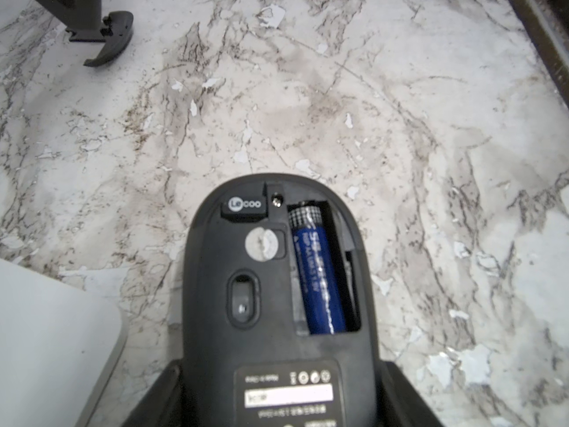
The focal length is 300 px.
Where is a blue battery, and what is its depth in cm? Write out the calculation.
Position in the image: (316, 271)
Endpoints: (304, 206), (328, 333)
Size in pixels = sqrt((328 - 304)^2 + (333 - 206)^2) = 129 px
Actual size ≈ 3.6 cm
Depth = focal length * actual size / size in pixels = 300 * 3.6 / 129 = 8.4 cm
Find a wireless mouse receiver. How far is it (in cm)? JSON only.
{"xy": [247, 206], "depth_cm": 9.4}
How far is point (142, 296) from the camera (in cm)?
12.0
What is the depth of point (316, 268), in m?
0.087
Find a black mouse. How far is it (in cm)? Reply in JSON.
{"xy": [273, 285], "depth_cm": 8.4}
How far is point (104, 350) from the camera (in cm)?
10.6
